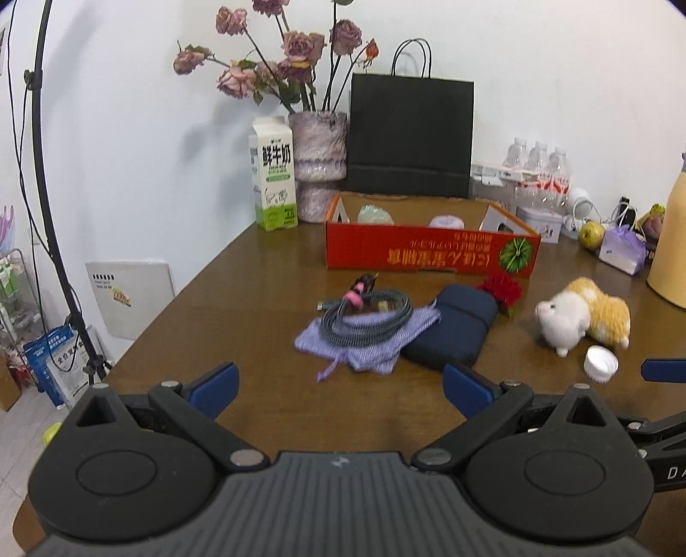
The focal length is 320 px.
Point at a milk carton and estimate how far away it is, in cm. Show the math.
Location: (275, 174)
Opposite edges: (252, 175), (294, 171)
Size in the image = √((294 - 252)² + (175 - 171)²) = 42 px
True size ≈ 8.4 cm
Distance = focal length × true size / size in the image = 320 × 8.4 / 42 = 64.0 cm
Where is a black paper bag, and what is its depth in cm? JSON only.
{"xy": [410, 137], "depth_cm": 58.6}
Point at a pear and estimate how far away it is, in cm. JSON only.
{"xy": [592, 234], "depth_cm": 55.6}
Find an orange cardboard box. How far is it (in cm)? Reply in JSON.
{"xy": [429, 253], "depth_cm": 44.0}
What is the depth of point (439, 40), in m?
0.562
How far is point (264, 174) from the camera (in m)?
0.584
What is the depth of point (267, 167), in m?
0.580
